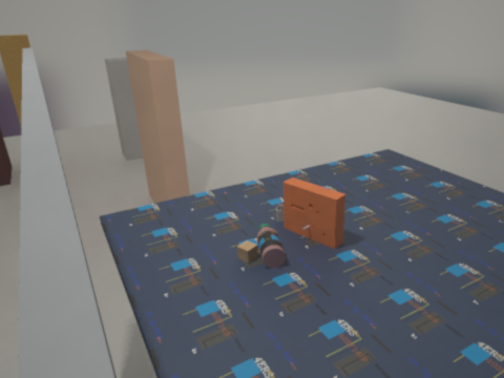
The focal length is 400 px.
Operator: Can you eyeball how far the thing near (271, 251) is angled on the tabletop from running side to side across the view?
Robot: 83 deg
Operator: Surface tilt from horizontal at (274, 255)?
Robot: 90 deg
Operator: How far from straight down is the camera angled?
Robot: 66 deg
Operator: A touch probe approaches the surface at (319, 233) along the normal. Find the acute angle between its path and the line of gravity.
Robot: 90 deg
